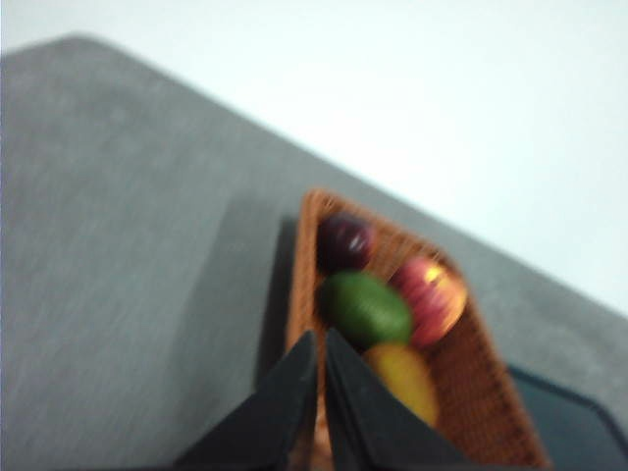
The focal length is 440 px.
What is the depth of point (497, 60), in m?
0.674
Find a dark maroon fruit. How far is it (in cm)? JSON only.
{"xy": [342, 242], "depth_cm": 41.5}
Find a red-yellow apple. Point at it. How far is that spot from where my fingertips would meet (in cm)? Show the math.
Where the fingertips would meet: at (325, 343), depth ≈ 12.3 cm
Red-yellow apple: at (432, 296), depth ≈ 38.6 cm
Ahead = object depth − fingertip depth = 38.6 − 12.3 = 26.3 cm
Right of the fingertips ≈ 9.5 cm
Down from the fingertips ≈ 2.3 cm
Distance = √(ahead² + right² + down²) = √(26.3² + 9.5² + 2.3²) = 28.1 cm
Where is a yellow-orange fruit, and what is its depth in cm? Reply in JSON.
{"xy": [403, 378], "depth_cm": 30.0}
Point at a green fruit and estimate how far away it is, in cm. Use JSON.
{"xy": [368, 307], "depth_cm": 35.1}
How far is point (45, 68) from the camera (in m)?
0.503
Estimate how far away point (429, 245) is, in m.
0.498
